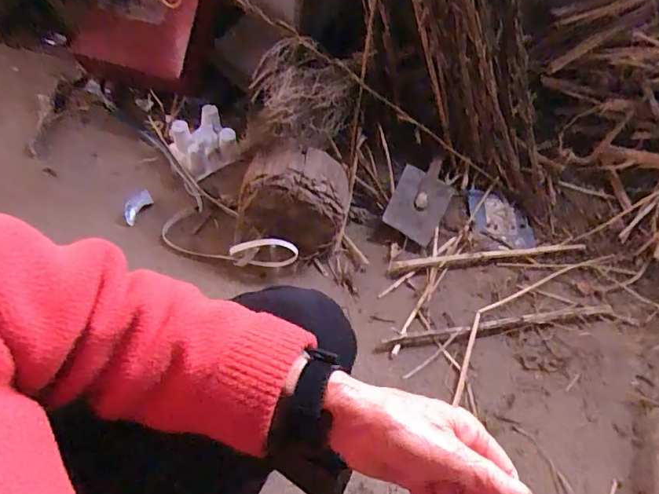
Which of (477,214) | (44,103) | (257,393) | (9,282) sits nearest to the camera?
(9,282)

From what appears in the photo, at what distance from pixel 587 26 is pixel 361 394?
1101mm

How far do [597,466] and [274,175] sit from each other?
68.3cm

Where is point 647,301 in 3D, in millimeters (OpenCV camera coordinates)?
(588, 102, 891)

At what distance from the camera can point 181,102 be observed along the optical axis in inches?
40.77

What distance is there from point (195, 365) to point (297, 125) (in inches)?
21.77

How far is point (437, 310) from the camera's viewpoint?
0.855 meters

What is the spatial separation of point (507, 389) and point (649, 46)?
29.97 inches

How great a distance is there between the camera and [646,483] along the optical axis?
0.724m

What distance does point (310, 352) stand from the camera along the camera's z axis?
1.131 feet

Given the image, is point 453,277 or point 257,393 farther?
point 453,277

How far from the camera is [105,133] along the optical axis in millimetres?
1055

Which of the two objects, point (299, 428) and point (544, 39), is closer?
point (299, 428)

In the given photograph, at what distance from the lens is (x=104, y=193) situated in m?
0.988

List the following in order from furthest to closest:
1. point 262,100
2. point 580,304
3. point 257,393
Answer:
point 580,304
point 262,100
point 257,393

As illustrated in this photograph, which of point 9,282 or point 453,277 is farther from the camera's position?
point 453,277

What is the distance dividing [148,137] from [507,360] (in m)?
0.831

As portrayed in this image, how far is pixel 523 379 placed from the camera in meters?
0.804

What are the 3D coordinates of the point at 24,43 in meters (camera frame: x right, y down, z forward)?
(-0.730, -0.487, 1.162)

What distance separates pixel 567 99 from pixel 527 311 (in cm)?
59.0

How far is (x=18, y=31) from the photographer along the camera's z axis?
46.73 inches

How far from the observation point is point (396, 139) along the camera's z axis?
3.385ft

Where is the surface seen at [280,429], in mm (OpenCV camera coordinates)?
(-34, 126, 332)
